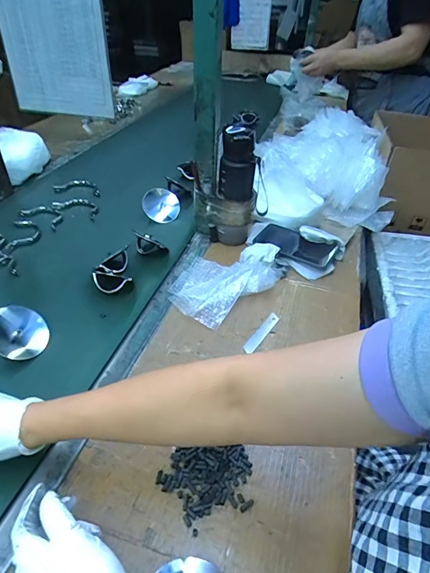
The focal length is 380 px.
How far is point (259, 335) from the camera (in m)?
0.611
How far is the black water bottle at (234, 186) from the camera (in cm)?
75.0
